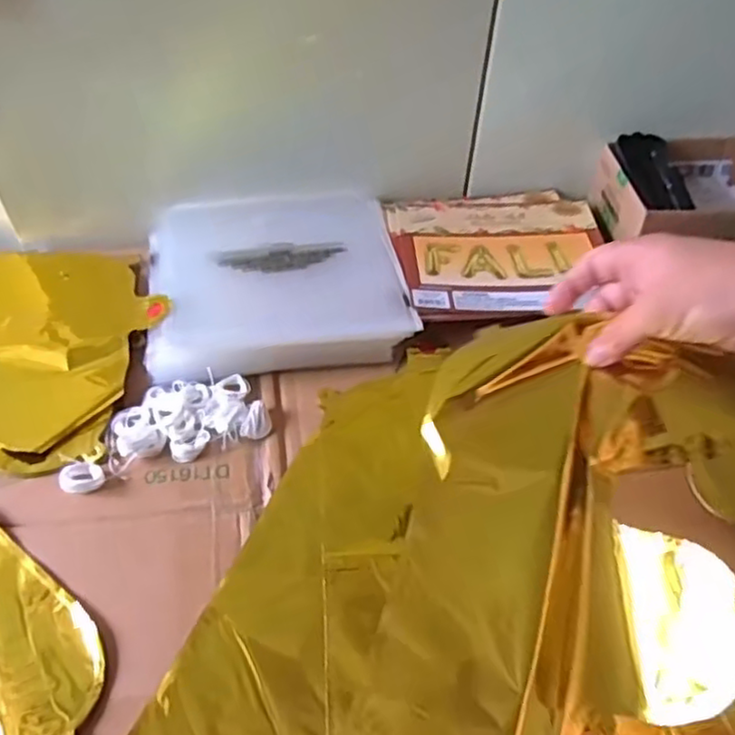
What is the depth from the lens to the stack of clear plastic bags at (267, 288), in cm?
61.8
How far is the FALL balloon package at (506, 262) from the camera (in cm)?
63.6
